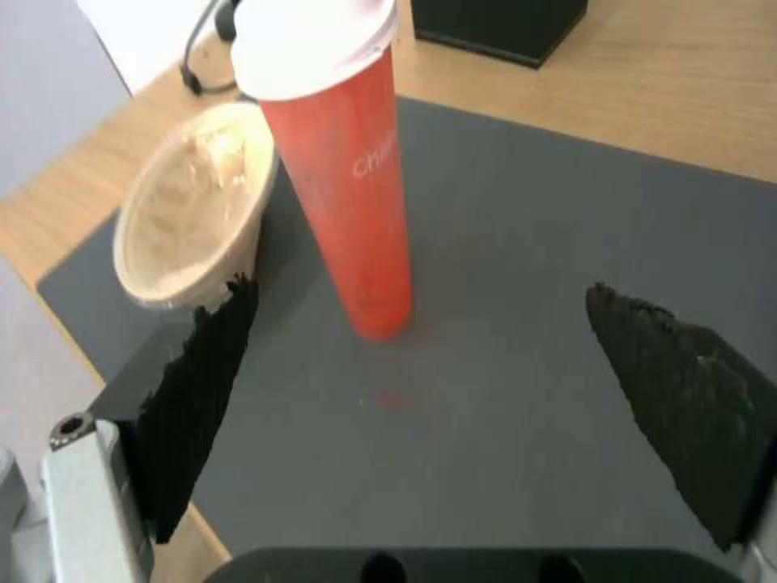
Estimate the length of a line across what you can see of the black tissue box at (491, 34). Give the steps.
Real size ≈ 20.2 cm
Edge pixels: (415, 34), (566, 34)
Apparent size = 566 - 415 = 151 px
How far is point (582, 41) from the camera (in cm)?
48.4
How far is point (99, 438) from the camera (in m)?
0.067
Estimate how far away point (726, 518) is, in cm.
7.7
